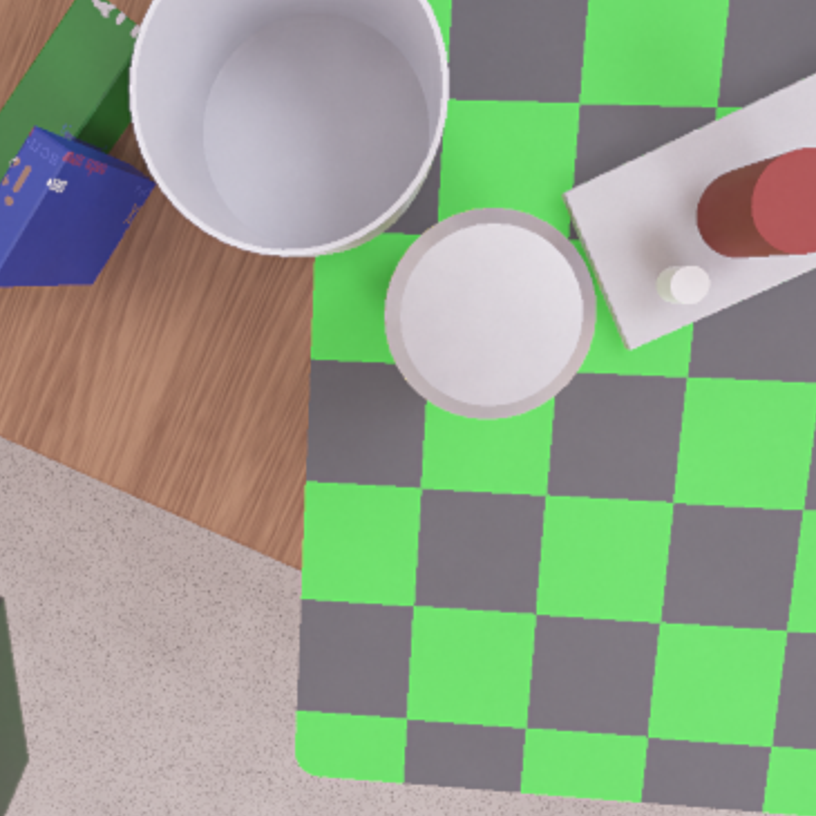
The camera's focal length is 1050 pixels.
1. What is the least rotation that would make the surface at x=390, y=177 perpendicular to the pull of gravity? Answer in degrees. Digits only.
0
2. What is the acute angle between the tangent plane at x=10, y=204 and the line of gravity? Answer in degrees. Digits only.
90
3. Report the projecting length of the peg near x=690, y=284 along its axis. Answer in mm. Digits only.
22
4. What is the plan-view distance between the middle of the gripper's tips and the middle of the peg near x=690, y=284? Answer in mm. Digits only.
98
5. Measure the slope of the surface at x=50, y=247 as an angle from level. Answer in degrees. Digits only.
90
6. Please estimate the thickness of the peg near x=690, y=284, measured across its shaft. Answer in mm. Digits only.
13
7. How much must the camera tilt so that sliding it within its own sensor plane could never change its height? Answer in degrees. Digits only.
7
